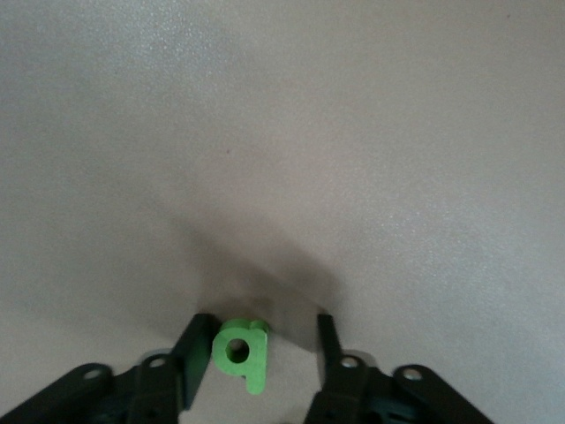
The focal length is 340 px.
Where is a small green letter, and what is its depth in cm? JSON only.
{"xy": [240, 342], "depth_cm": 15.5}
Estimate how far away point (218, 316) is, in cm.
15.3
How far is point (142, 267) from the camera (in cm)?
14.9
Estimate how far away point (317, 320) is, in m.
0.15
